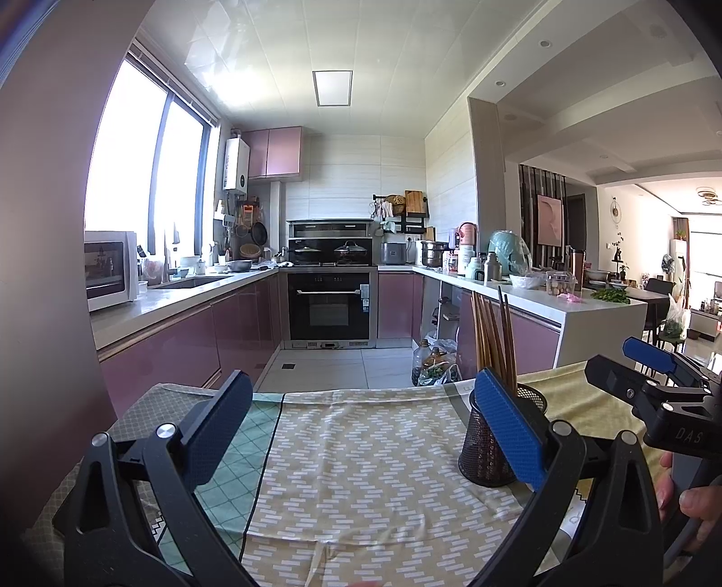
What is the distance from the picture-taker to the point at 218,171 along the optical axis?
211.4cm

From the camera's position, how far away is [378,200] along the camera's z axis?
289.3 centimetres

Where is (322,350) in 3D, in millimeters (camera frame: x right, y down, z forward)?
(-375, 542, 2550)

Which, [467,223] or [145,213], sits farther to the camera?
[467,223]

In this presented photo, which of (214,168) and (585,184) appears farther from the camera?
(585,184)

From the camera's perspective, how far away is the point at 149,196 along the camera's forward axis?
132.4 centimetres

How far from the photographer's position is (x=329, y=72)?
1543 mm

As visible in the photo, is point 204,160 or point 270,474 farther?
point 204,160

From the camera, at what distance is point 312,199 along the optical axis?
9.405ft

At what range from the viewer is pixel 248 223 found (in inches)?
105.30

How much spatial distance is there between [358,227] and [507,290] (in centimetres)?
204.7

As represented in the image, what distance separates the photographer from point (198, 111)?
162.4cm

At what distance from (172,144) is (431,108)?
2212mm

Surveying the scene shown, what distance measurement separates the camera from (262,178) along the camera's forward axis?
2.590 m

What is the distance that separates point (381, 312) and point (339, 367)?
668 mm

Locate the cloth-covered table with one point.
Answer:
(361, 474)

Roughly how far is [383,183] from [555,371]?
281.1cm

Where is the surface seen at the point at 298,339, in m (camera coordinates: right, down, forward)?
(-0.600, 0.442, 2.540)
